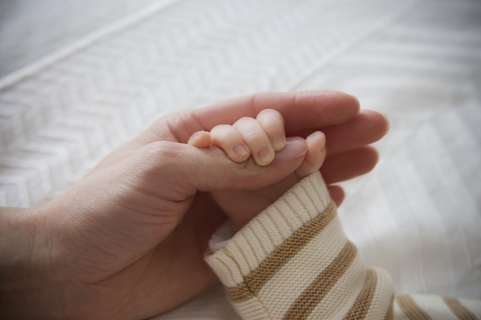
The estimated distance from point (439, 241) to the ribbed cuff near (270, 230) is 9.5 centimeters.
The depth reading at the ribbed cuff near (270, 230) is 19.6 centimeters.
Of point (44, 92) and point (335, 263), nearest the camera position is point (335, 263).
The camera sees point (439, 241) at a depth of 23.1 centimeters.
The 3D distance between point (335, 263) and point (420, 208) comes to 7.1 centimeters.
